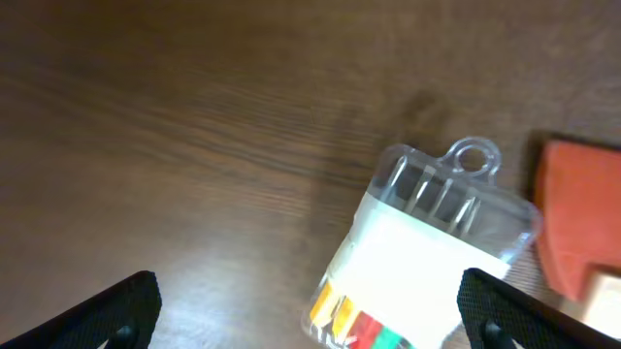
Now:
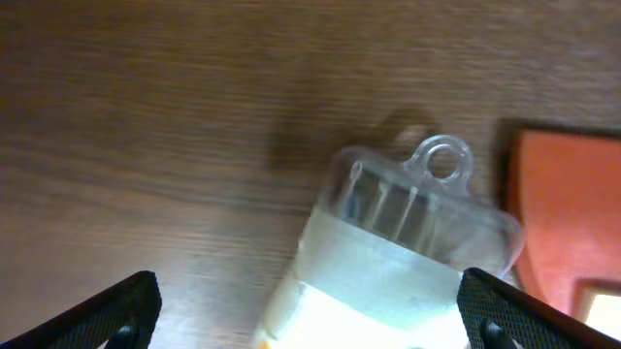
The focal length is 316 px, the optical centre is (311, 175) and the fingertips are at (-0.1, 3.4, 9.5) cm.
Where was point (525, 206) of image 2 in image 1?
[547, 200]
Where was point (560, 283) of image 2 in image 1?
[574, 265]
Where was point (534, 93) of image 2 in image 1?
[564, 112]
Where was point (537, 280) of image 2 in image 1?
[553, 261]
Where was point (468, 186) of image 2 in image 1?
[495, 180]
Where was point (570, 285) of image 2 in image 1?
[582, 267]
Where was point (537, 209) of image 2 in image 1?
[557, 203]
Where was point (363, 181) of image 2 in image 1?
[406, 172]
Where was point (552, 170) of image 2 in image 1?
[572, 173]
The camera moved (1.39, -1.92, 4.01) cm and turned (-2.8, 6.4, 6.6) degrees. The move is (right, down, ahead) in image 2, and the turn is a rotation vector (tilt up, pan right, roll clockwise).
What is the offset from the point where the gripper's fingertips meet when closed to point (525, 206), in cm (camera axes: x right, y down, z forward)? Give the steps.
In image 1: (547, 200)
Lens distortion: small
Corrected for the turn = (547, 200) rotated by (2.8, -6.4, -6.6) degrees = (496, 160)
Parallax in y = 160 - 206 = -46 px
Pixels from centre = 160 - 175 = -15 px
Depth = (focal length × move down - pixels from centre × move ahead) / parallax = (316 × (-1.92) - (-15) × 4.01) / (-46) = (-606.72 - (-60.15)) / (-46) = -546.57 / (-46) = 11.9 cm
Right of the camera = (x - centre x) × depth / focal length = (525 - 311) × 11.9 / 316 = 8.1 cm
Down from the camera = (y - centre y) × depth / focal length = (206 - 175) × 11.9 / 316 = 1.2 cm
From the fingertips = (right, down, depth) - fingertips = (8.1, 1.2, 11.9) - (-0.1, 3.4, 9.5) = (8.2, -2.2, 2.4) cm
Between the fingers? no
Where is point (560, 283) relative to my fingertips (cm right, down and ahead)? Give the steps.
In image 1: (574, 265)
Lens distortion: small
Corrected for the turn = (574, 265) rotated by (2.8, -6.4, -6.6) degrees = (524, 216)
Parallax in y = 216 - 283 = -67 px
Pixels from centre = 216 - 175 = 41 px
Depth = (focal length × move down - pixels from centre × move ahead) / parallax = (316 × (-1.92) - 41 × 4.01) / (-67) = (-606.72 - 164.41) / (-67) = -771.13 / (-67) = 11.5 cm
Right of the camera ≈ 9.2 cm
Down from the camera ≈ 4.0 cm
From the fingertips = (right, down, depth) - fingertips = (9.2, 4.0, 11.5) - (-0.1, 3.4, 9.5) = (9.3, 0.6, 2.0) cm
Between the fingers? no
